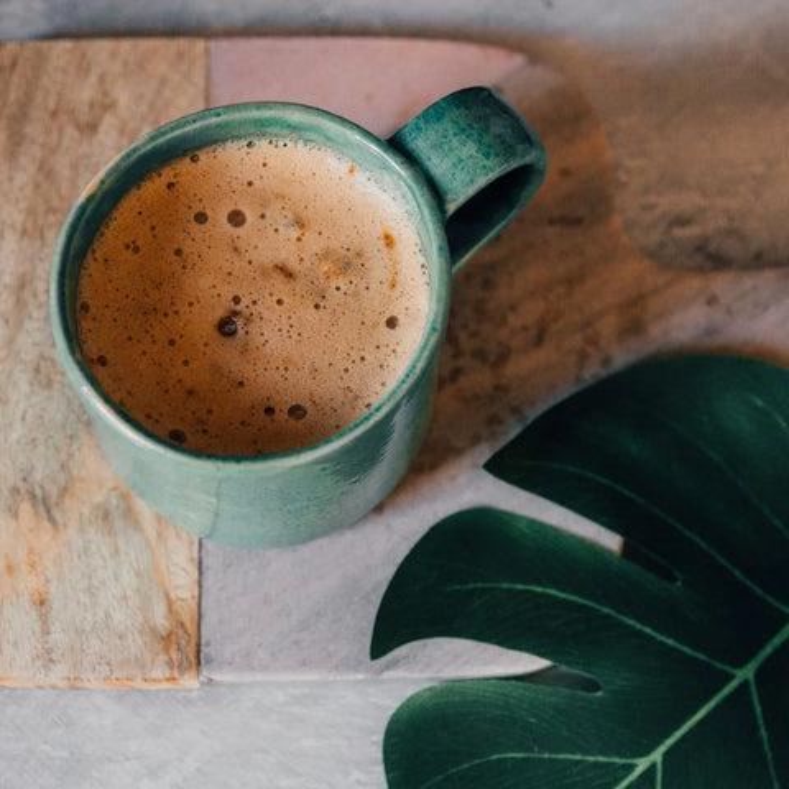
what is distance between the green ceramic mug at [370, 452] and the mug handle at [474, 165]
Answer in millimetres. Roughly 64mm.
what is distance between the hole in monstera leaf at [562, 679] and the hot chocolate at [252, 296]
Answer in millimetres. Roughly 130mm.
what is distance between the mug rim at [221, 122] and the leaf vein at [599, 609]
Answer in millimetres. Roughly 146mm.
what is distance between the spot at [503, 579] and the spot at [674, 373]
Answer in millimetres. Roughly 66mm.
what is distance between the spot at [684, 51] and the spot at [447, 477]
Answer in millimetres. Roughly 140mm.
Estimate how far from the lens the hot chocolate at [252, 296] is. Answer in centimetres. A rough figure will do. About 37cm.
